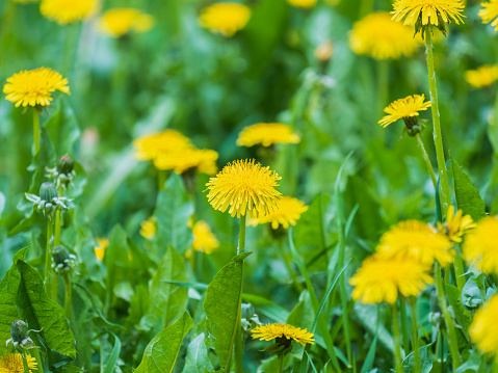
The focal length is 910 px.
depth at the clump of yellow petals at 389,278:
17 inches.
